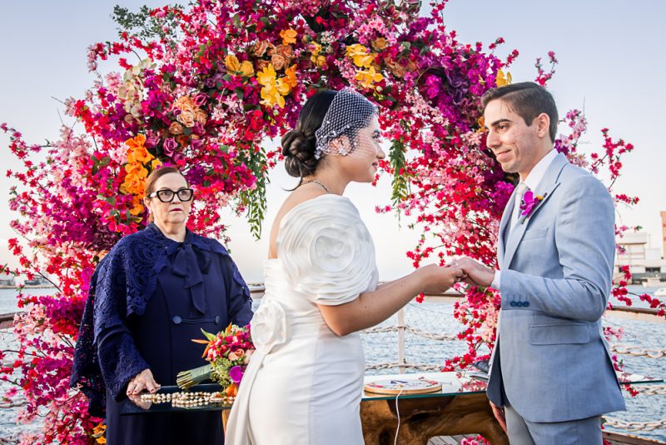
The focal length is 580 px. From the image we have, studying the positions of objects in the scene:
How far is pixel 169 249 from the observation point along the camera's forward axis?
10.5ft

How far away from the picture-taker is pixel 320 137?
1.99m

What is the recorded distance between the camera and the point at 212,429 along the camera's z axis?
3008mm

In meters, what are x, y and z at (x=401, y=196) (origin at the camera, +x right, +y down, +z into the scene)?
(0.53, -0.20, 4.47)

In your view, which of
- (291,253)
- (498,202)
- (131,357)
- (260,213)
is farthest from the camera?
(260,213)

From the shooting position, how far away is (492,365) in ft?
7.55

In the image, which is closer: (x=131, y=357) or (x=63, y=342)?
(x=131, y=357)

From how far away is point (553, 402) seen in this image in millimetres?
1989

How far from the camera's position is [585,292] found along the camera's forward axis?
1.87 meters

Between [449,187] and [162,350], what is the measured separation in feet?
6.76

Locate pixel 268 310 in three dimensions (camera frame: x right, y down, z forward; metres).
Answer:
(-0.21, 0.28, 1.87)

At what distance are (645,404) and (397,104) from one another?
7213 millimetres

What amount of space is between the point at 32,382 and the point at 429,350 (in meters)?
15.5

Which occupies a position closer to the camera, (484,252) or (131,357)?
(131,357)

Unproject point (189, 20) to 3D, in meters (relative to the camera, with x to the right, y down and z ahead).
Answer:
(-0.95, -1.33, 3.80)

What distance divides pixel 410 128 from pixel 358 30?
2.44 ft

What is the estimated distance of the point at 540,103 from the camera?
7.47 feet

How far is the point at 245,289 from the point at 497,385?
1.66 meters

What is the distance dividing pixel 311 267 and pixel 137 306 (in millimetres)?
1569

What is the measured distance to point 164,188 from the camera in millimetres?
3258

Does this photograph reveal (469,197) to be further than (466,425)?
Yes

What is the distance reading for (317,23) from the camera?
3973 mm

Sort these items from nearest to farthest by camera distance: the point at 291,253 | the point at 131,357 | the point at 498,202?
the point at 291,253
the point at 131,357
the point at 498,202
